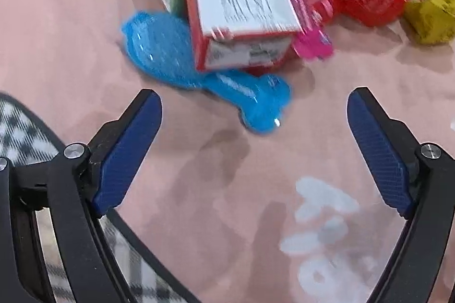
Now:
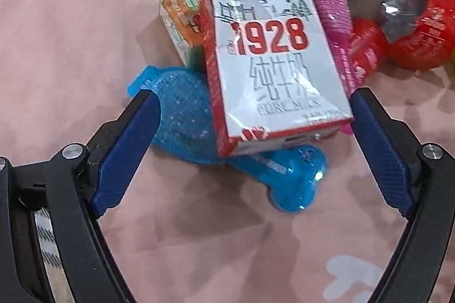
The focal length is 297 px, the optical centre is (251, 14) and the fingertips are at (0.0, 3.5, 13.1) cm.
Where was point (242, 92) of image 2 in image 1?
[213, 7]
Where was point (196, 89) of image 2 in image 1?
[179, 26]
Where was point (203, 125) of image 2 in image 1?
[184, 53]
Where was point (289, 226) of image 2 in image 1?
[259, 146]
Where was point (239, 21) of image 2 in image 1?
out of view
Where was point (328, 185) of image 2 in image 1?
[294, 113]
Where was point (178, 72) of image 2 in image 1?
[164, 16]
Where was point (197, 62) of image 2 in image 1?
[179, 7]
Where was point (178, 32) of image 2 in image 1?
out of view
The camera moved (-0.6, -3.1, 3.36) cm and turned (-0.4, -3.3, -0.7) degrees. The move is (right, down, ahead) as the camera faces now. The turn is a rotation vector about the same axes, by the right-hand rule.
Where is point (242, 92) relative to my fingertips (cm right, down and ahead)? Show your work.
In image 1: (213, 7)
Lens distortion: small
Without the rotation = (213, 7) rotated by (0.4, 3.3, 0.7) degrees = (230, 5)
Shift in y = 5 - 92 = -87 px
Pixels from centre = 5 - 14 = -9 px
Depth = (focal length · move down - pixels from centre · move ahead) / shift = (297 · (-3.1) - (-9) · 3.36) / (-87) = (-920.7 - (-30.24)) / (-87) = -890.46 / (-87) = 10.2 cm
Right of the camera = (x - centre x) · depth / focal length = (242 - 251) · 10.2 / 297 = -0.3 cm
Down from the camera = (y - centre y) · depth / focal length = (92 - 14) · 10.2 / 297 = 2.7 cm
Offset = (right, down, depth) - fingertips = (-0.3, 2.7, 10.2) - (0.0, 3.5, 13.1) = (-0.3, -0.8, -2.9) cm
Between the fingers? maybe
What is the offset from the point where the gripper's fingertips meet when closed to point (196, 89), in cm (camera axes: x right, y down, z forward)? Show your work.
In image 1: (179, 26)
Lens distortion: small
Without the rotation = (179, 26) rotated by (0.4, 3.3, 0.7) degrees = (197, 23)
Shift in y = 23 - 89 = -66 px
Pixels from centre = 23 - 14 = 9 px
Depth = (focal length · move down - pixels from centre · move ahead) / shift = (297 · (-3.1) - 9 · 3.36) / (-66) = (-920.7 - 30.24) / (-66) = -950.94 / (-66) = 14.4 cm
Right of the camera ≈ -2.7 cm
Down from the camera ≈ 3.8 cm
Offset = (right, down, depth) - fingertips = (-2.7, 3.8, 14.4) - (0.0, 3.5, 13.1) = (-2.7, 0.3, 1.3) cm
Between the fingers? maybe
